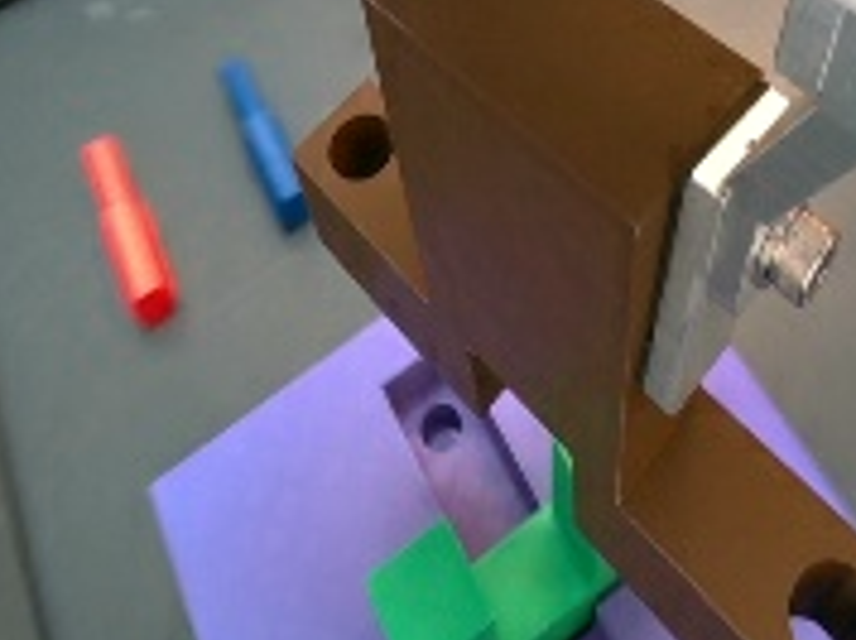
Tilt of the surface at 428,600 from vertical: 89 degrees
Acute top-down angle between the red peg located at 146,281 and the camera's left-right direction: 60 degrees
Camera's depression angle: 55 degrees
